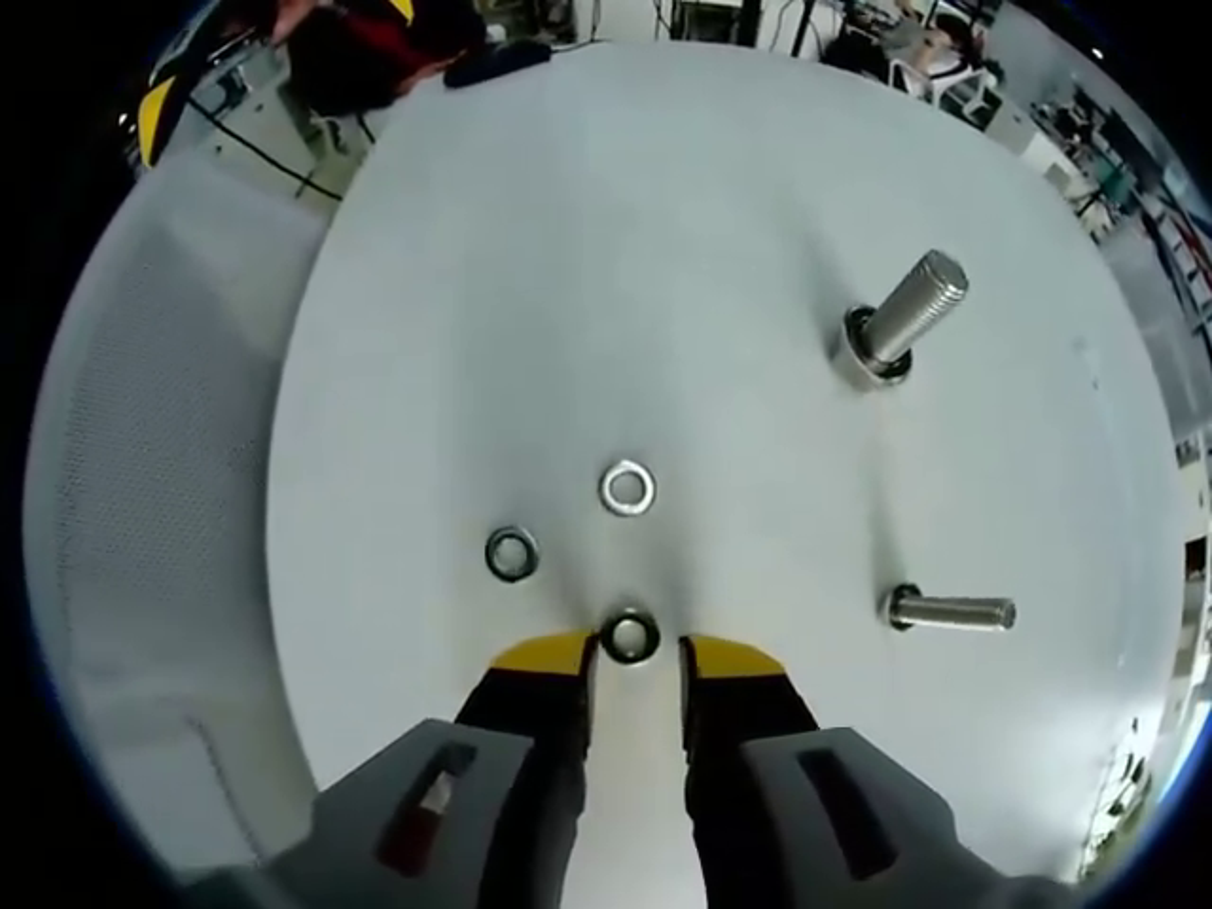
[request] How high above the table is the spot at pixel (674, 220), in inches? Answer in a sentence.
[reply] It's 0.0 in up.
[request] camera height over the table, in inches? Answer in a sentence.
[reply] The camera is at 5.2 in.
